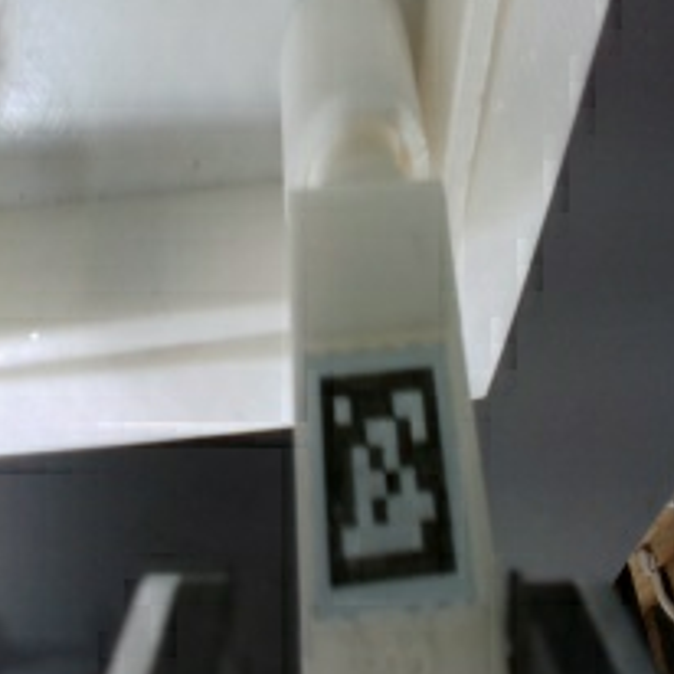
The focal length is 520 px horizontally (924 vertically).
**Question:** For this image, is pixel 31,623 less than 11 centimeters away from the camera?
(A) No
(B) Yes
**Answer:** A

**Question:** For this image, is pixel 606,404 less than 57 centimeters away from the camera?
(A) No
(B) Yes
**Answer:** B

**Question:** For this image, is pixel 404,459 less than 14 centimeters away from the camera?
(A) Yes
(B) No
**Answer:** A

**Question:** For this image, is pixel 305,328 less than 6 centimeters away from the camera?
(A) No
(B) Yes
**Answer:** A

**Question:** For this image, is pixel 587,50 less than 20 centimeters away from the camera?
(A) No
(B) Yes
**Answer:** B

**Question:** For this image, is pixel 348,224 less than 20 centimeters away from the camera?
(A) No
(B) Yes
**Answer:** B

